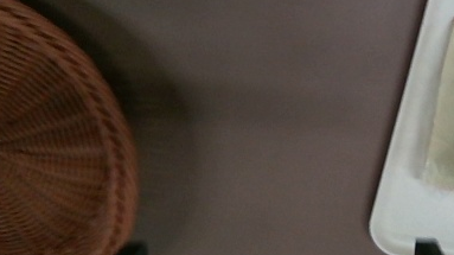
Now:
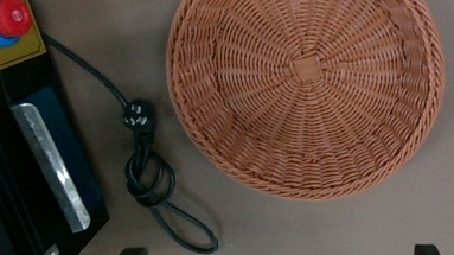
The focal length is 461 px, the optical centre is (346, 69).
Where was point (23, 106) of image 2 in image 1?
out of view
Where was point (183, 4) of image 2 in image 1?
out of view
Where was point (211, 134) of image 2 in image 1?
out of view
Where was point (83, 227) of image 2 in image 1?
out of view
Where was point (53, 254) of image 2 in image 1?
out of view
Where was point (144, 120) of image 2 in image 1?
out of view
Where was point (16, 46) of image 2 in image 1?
out of view
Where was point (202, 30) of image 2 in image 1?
out of view
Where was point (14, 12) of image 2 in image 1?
out of view
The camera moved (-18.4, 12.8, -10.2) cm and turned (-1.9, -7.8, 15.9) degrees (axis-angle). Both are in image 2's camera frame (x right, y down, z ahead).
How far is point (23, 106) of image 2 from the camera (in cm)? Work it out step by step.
Same point in image 1: out of view, so can't triangulate
Depth ≈ 44.6 cm
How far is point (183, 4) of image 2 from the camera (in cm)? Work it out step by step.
Same point in image 1: out of view, so can't triangulate
Depth ≈ 46.9 cm
